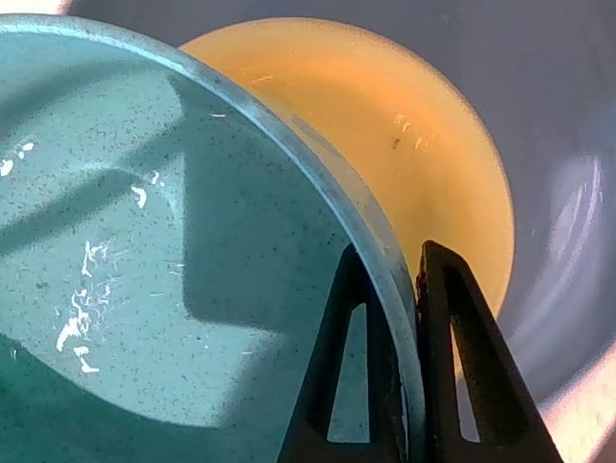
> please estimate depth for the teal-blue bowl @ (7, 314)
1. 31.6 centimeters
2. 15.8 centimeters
2
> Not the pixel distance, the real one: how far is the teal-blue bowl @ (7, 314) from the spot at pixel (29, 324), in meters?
0.006 meters
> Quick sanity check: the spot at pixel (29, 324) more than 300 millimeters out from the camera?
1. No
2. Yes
1
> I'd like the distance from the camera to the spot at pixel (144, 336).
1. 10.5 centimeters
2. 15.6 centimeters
2
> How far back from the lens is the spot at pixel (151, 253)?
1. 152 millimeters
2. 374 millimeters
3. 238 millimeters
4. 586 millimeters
1
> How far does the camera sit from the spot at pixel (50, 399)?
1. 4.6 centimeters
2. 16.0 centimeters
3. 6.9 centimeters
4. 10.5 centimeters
2
